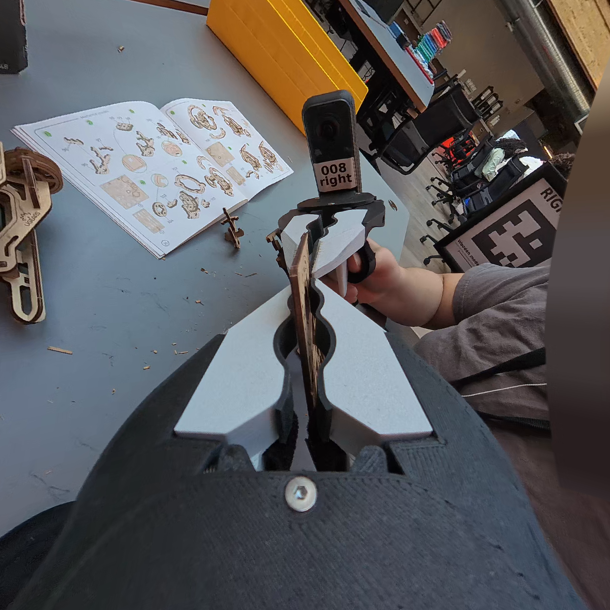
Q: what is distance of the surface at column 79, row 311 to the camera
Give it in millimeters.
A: The depth is 193 millimetres.
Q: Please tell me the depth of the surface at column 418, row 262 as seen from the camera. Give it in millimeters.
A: About 2647 millimetres.
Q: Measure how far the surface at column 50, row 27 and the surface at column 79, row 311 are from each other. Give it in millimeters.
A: Roughly 315 millimetres.
